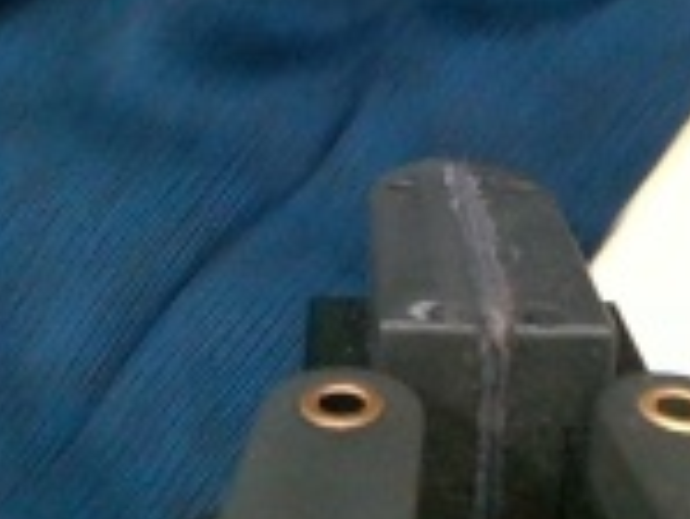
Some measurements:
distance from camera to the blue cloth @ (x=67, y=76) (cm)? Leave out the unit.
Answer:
16.2
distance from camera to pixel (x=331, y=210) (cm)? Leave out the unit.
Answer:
14.9
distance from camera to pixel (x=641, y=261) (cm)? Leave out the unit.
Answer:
14.7
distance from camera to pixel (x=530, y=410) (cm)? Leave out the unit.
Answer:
8.1
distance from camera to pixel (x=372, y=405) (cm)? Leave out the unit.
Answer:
7.5
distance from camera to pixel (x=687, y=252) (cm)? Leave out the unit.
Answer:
14.7
